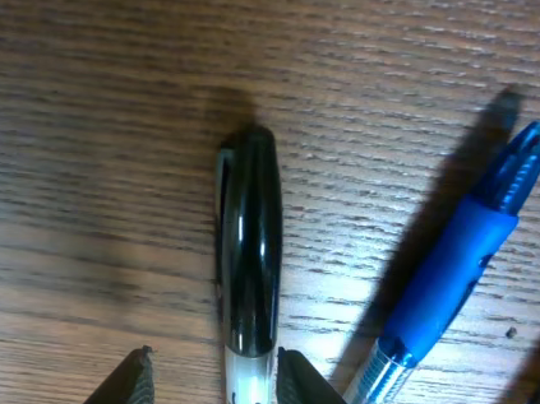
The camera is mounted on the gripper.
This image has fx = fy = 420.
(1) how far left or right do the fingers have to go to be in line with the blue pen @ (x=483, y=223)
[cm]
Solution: 5.3 cm right.
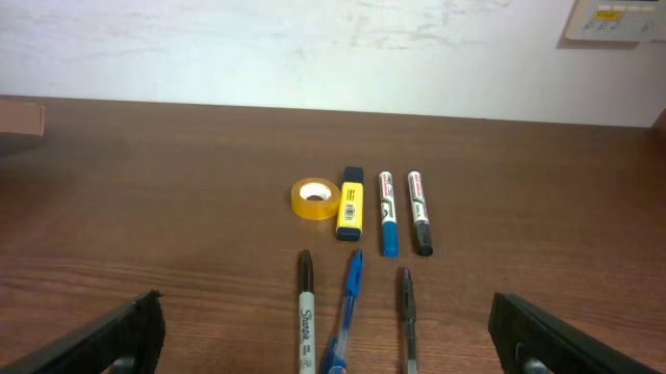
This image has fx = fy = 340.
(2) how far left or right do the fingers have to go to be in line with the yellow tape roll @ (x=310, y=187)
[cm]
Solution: 2.4 cm left.
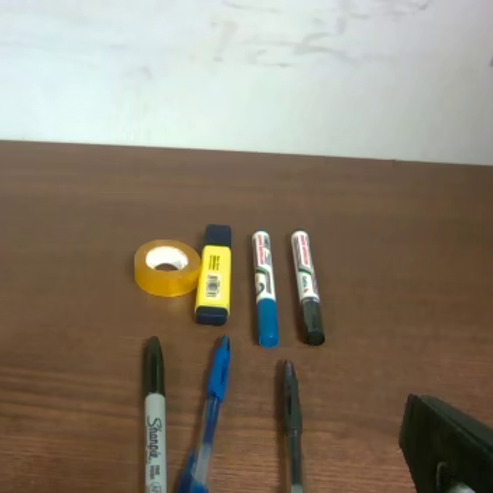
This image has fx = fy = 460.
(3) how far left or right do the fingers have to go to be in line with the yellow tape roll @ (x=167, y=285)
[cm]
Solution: 1.7 cm left.
